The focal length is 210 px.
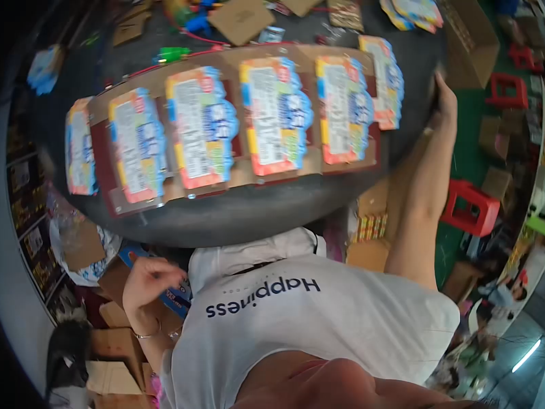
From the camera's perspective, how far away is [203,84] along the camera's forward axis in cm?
21.2

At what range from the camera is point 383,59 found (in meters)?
0.249

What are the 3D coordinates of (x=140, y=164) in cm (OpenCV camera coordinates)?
(-17.8, -5.2, 23.5)

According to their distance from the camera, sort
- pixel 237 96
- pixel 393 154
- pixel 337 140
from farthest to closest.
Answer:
pixel 393 154 → pixel 337 140 → pixel 237 96

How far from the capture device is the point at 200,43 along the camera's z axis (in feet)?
0.765

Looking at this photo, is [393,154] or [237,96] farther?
[393,154]

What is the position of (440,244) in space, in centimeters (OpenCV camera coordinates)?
(169.3, 41.7, 160.7)

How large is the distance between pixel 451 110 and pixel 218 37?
1.486 ft

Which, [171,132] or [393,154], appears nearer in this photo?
[171,132]

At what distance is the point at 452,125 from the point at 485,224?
1.375 metres

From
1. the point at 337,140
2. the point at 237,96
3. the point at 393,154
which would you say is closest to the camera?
the point at 237,96

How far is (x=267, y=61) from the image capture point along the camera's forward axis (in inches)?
8.38

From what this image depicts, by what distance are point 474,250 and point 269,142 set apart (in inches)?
105.79

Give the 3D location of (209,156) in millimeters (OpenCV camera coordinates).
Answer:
(-79, -58, 246)

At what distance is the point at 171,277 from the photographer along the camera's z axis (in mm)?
303

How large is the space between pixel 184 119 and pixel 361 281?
1.035 ft

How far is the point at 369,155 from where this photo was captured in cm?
27.5

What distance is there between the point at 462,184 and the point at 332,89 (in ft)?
5.106

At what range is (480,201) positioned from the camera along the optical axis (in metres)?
0.938

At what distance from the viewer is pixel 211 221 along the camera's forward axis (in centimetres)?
34.4

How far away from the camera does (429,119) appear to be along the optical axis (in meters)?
0.323

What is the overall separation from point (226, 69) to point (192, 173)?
0.135 m
